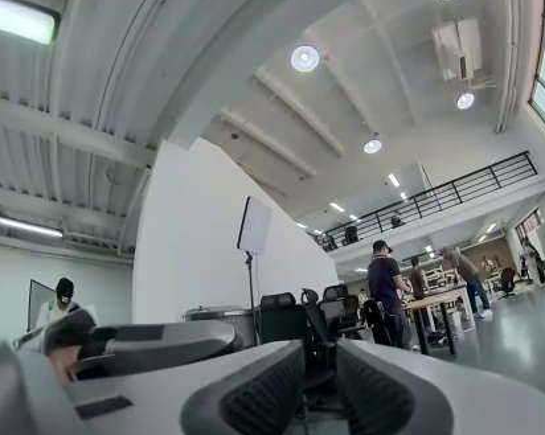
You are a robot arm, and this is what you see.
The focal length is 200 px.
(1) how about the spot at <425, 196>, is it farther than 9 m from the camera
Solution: No.
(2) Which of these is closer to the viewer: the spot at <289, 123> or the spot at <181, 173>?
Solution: The spot at <181, 173>.
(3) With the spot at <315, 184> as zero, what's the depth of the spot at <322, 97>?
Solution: Approx. -2.65 m.
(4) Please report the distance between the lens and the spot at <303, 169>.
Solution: Approx. 7.84 m.
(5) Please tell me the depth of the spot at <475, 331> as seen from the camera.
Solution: Approx. 1.93 m.
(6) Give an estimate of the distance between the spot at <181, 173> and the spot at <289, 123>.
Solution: Approx. 5.41 m.
